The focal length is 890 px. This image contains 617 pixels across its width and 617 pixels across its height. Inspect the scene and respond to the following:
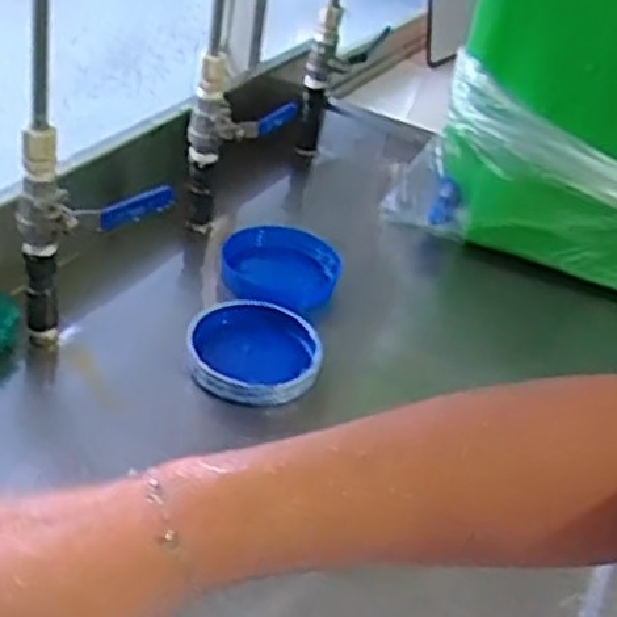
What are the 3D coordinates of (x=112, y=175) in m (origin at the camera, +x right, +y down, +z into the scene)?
(-0.207, -0.140, 0.925)

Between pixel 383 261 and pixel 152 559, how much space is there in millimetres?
811

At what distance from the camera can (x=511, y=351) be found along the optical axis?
99.5 centimetres

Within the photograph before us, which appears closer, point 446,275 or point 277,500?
point 277,500

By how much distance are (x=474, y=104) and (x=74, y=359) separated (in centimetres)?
48.8

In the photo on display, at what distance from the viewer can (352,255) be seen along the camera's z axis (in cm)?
111.4

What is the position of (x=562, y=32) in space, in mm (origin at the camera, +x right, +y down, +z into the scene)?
(276, -300, 963)

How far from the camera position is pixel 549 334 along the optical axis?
98.8cm

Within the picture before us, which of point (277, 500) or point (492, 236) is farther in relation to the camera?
point (492, 236)

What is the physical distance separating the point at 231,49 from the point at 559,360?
0.605 meters

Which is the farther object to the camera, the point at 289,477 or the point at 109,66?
the point at 109,66

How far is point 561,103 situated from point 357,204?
0.280 m

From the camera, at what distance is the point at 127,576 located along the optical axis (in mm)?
303

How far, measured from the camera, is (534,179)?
0.935 m

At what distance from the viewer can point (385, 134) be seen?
129.6 cm

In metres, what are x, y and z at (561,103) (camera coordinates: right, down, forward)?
(0.310, -0.252, 1.091)

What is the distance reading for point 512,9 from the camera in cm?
97.3

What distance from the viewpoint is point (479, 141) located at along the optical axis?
955 millimetres

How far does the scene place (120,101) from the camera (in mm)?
1017

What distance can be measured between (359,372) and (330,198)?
29.5 centimetres

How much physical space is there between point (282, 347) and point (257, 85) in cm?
62.2

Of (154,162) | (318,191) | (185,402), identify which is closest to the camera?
(185,402)

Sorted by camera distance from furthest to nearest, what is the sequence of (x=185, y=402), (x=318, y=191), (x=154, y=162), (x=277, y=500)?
(x=318, y=191), (x=154, y=162), (x=185, y=402), (x=277, y=500)
